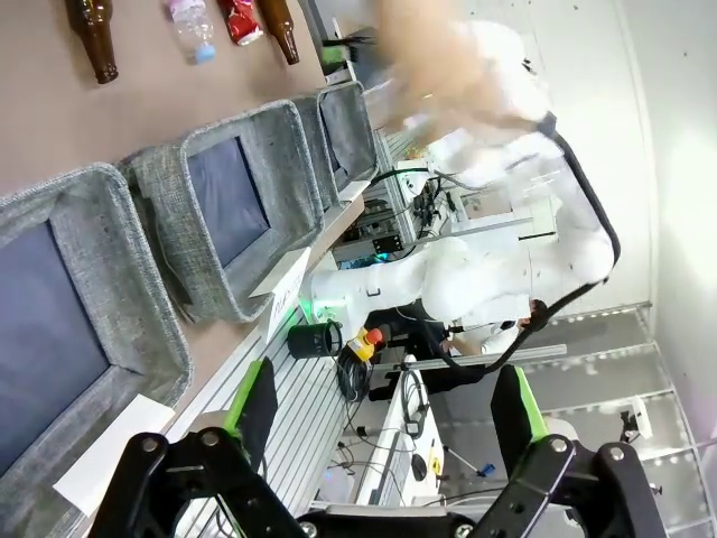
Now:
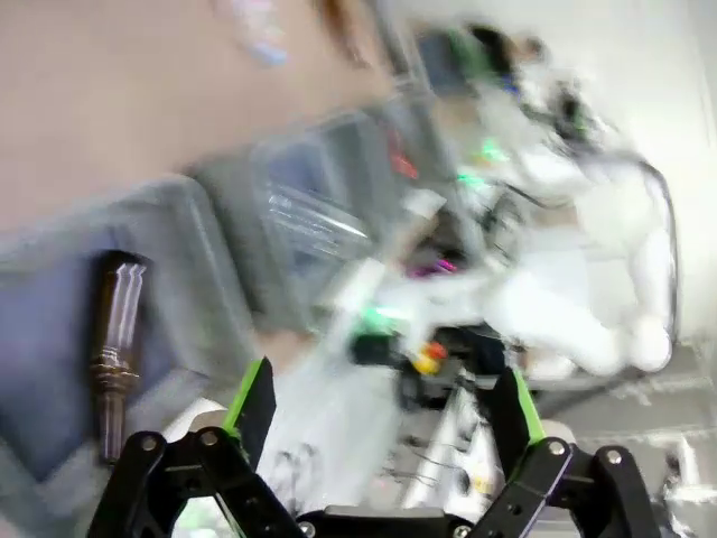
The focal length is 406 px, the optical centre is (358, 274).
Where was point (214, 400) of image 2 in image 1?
[148, 397]
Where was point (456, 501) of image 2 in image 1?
[412, 486]
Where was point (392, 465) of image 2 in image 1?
[342, 457]
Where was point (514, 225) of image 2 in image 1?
[449, 213]
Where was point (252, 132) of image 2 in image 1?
[179, 122]
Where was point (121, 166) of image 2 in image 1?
[47, 159]
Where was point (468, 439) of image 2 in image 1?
[416, 426]
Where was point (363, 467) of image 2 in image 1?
[312, 461]
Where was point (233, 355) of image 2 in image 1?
[166, 349]
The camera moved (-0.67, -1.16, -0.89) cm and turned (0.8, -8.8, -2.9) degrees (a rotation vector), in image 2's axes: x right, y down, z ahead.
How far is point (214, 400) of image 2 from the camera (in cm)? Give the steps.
Same point in image 1: (148, 397)
Lens distortion: too large to triangulate
Estimated depth ≈ 37.6 cm
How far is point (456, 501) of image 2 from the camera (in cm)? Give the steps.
Same point in image 1: (412, 486)
Lens distortion: too large to triangulate
Estimated depth ≈ 111.7 cm
